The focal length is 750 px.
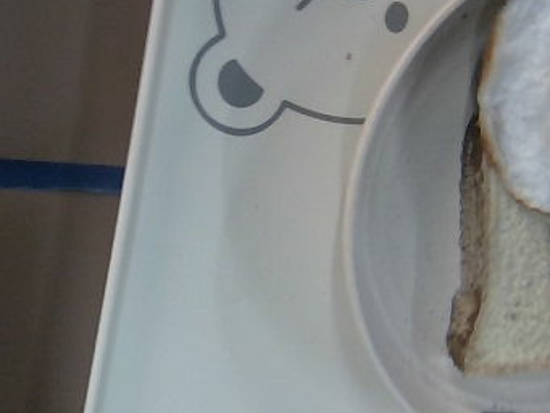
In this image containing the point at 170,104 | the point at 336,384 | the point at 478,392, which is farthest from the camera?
the point at 478,392

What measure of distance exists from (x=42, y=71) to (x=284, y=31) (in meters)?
0.083

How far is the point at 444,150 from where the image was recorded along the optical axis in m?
0.285

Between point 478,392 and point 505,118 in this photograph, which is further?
point 478,392

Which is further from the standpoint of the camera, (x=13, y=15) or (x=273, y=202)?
(x=273, y=202)

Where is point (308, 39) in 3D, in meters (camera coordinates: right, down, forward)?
(0.012, -0.058, 0.260)

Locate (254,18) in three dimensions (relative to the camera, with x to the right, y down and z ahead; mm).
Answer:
(-7, -64, 252)

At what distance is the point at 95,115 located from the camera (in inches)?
9.57

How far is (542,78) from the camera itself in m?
0.259

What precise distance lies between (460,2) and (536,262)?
0.100 metres

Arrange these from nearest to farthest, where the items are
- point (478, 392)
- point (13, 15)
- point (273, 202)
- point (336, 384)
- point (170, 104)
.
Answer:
point (13, 15) < point (170, 104) < point (273, 202) < point (336, 384) < point (478, 392)

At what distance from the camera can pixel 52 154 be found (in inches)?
9.47

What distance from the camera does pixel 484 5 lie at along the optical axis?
26.4cm

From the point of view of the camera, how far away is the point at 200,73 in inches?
9.84

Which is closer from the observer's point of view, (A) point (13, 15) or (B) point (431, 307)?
(A) point (13, 15)

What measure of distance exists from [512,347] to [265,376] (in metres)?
0.094

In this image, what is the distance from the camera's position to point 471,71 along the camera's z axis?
275 millimetres

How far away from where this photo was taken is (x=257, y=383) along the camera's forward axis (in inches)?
11.08

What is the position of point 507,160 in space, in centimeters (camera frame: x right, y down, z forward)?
(7.9, -1.6, 26.8)

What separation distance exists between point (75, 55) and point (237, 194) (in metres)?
0.074

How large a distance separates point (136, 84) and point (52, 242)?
60mm

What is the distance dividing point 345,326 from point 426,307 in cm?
3.4

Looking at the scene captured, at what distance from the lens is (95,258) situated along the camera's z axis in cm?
25.3
